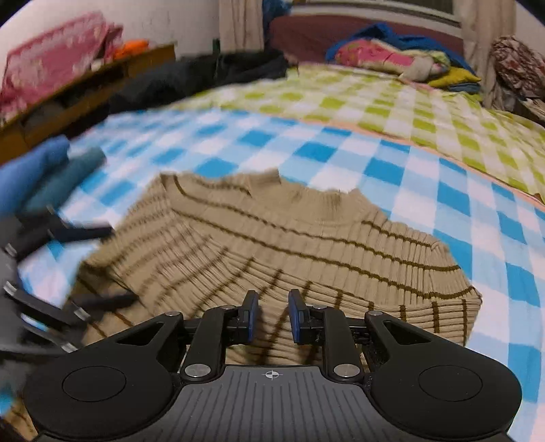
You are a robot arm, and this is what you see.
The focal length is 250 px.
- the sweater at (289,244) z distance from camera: 23.9 centimetres.
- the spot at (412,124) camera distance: 45.4 centimetres.
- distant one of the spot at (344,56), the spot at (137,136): The spot at (344,56).
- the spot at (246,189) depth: 29.5 centimetres.
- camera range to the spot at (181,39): 160.7 centimetres.
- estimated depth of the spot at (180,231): 23.9 centimetres.
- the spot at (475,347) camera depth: 15.2 centimetres.
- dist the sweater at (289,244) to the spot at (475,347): 20.3 centimetres.
